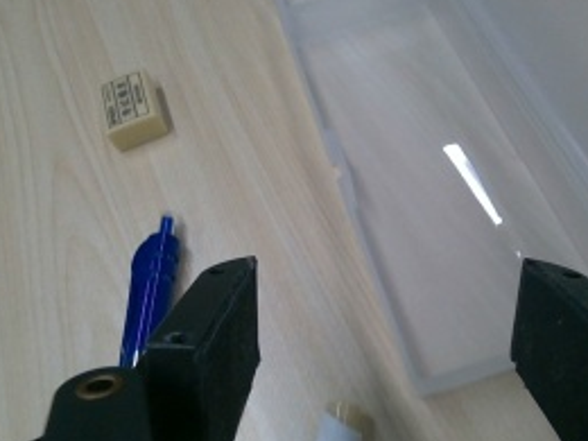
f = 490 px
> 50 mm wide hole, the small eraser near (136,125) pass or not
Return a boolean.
true
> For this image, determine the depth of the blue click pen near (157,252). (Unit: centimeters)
It's 17.2 cm away.
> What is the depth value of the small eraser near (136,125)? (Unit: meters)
The small eraser near (136,125) sits about 0.202 m away.
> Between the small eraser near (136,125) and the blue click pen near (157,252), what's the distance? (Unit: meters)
Around 0.063 m, point to point.
